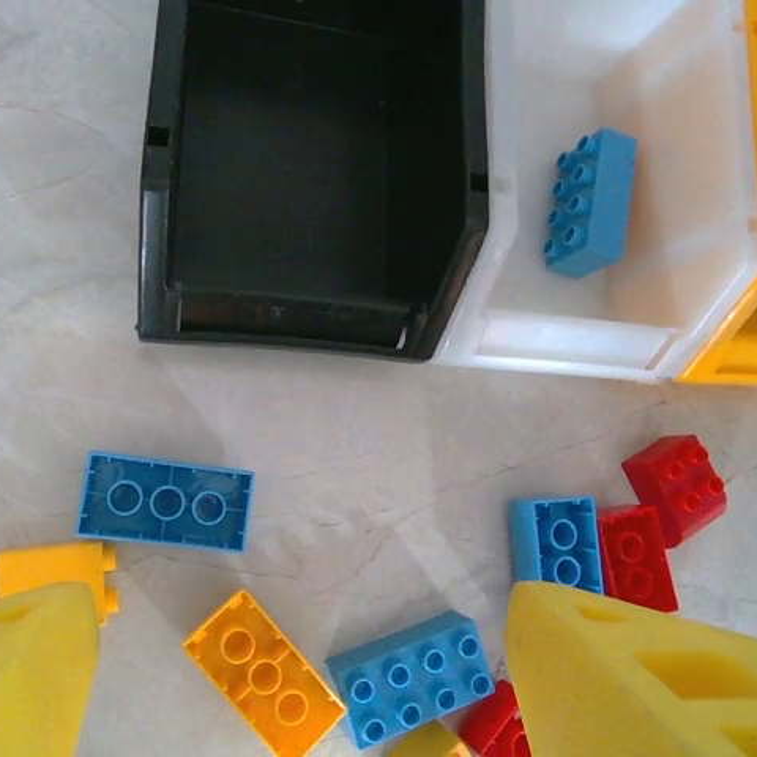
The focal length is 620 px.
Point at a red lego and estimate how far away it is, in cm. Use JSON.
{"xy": [633, 555], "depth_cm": 27.9}
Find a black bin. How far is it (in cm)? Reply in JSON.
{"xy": [156, 190], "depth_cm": 19.7}
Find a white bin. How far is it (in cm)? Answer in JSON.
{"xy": [574, 344], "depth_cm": 26.7}
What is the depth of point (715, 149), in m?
0.263
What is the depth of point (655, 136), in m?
0.297
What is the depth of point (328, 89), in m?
0.299
